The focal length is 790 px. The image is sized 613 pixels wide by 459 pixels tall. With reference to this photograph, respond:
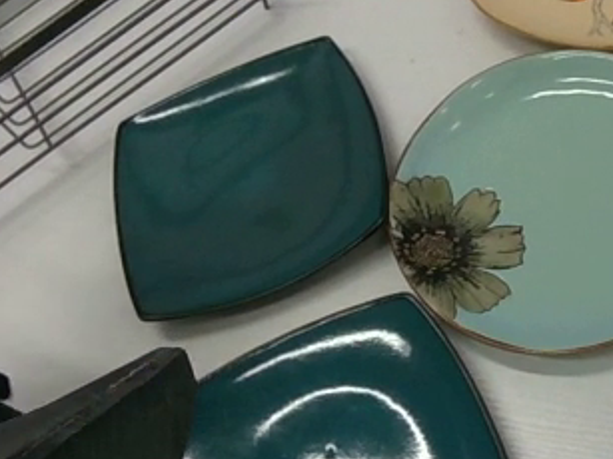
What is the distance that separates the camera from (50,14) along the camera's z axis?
27.89 inches

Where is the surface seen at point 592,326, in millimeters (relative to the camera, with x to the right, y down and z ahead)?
(148, 50, 392)

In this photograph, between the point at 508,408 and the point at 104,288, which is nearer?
the point at 508,408

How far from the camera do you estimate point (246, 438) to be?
0.437 metres

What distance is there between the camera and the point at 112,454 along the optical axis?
0.384ft

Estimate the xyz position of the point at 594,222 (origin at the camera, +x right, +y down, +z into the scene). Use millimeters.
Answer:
(163, -4, 430)

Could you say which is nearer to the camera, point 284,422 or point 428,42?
point 284,422

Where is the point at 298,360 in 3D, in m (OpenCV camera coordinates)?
(-0.004, 0.073, 0.445)

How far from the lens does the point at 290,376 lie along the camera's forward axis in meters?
0.443

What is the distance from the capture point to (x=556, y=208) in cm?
44.4

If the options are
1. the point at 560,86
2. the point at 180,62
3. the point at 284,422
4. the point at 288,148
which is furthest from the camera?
the point at 180,62

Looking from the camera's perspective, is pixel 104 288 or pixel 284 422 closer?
pixel 284 422

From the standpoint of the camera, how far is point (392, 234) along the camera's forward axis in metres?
0.457

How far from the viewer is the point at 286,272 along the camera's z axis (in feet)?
1.557

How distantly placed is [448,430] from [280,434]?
0.094 metres

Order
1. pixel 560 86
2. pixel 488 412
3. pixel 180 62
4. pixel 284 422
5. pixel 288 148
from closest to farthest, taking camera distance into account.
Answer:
pixel 488 412 < pixel 284 422 < pixel 560 86 < pixel 288 148 < pixel 180 62

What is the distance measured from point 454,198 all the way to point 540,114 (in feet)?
0.258

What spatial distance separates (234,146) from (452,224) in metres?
0.167

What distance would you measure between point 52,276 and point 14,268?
3.5 cm

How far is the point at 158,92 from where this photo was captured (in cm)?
62.0

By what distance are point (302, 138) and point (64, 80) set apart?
24.2 centimetres

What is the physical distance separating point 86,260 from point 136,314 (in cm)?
8.9

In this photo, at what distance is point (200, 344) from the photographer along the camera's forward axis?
0.497 m
